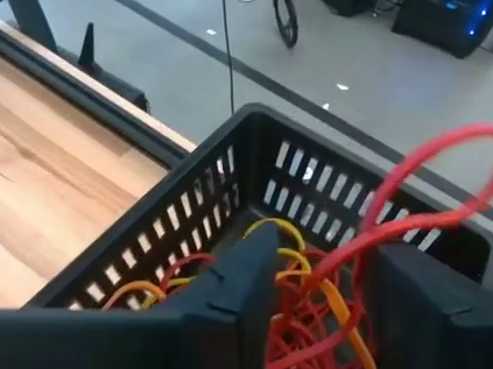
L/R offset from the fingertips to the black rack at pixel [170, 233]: Left 5 cm
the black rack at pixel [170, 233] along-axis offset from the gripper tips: 3 cm
